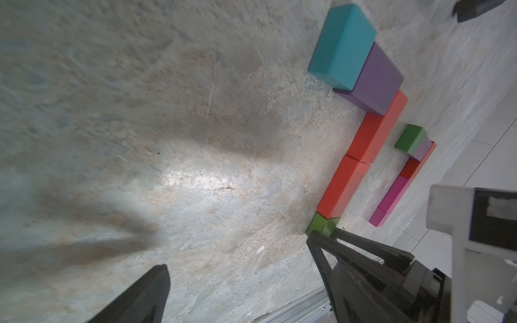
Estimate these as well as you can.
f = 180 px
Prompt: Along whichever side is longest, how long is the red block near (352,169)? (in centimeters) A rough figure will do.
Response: 6

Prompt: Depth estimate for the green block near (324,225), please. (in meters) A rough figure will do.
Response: 0.19

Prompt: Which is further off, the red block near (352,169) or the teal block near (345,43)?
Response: red block

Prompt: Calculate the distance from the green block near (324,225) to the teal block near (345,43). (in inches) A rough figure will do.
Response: 6

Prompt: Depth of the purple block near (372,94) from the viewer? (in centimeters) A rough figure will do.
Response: 12

